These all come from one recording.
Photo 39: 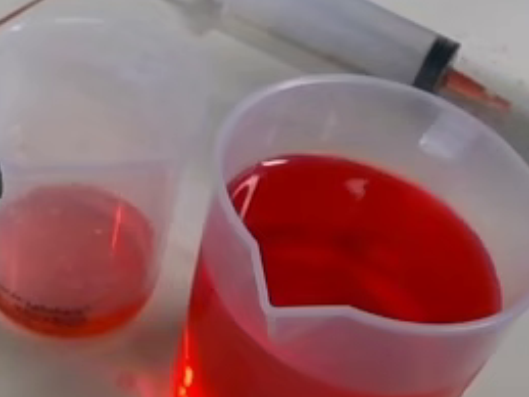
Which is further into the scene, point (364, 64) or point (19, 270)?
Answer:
point (364, 64)
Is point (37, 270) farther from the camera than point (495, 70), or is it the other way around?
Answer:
point (495, 70)
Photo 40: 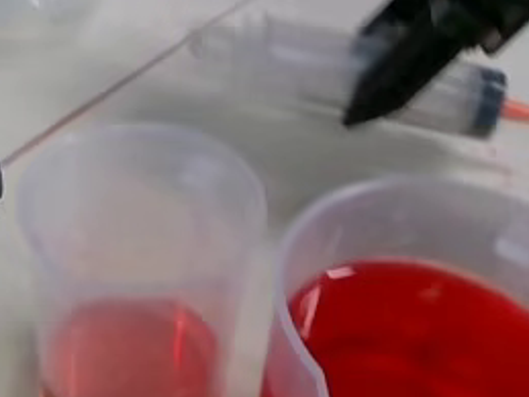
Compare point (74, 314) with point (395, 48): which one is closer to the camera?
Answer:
point (74, 314)
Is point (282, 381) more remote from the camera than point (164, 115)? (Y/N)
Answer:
N
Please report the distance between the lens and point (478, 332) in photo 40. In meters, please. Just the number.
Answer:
0.243
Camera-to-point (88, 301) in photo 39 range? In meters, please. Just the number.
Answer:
0.259
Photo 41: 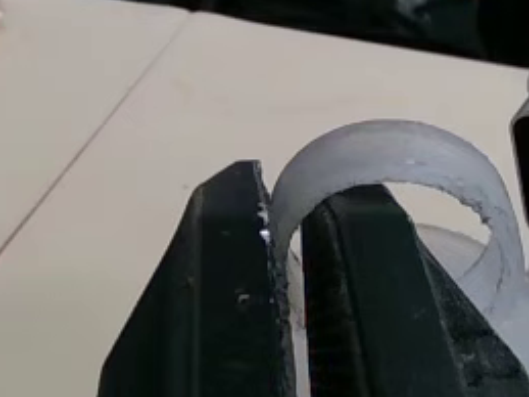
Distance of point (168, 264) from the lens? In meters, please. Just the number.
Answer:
0.078
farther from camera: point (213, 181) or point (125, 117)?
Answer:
point (125, 117)
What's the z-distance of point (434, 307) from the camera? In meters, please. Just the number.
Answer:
0.071
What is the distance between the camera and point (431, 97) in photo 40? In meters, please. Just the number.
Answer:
0.391
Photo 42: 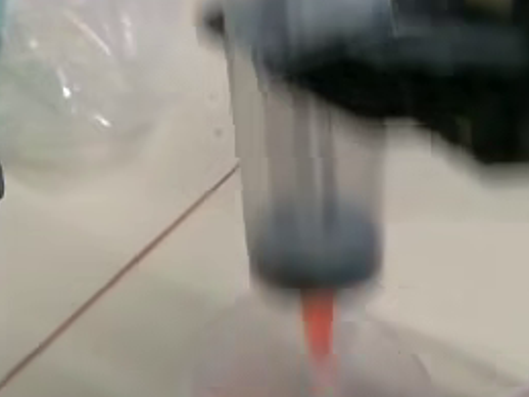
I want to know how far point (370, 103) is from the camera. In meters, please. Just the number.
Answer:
0.178
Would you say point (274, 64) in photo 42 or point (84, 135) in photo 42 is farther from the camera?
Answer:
point (84, 135) in photo 42
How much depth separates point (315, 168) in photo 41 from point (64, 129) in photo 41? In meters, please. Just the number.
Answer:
0.430
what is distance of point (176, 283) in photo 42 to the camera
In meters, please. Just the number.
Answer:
0.379
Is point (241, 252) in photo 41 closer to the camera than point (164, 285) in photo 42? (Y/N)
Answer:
Y
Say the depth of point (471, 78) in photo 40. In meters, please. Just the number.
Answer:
0.394
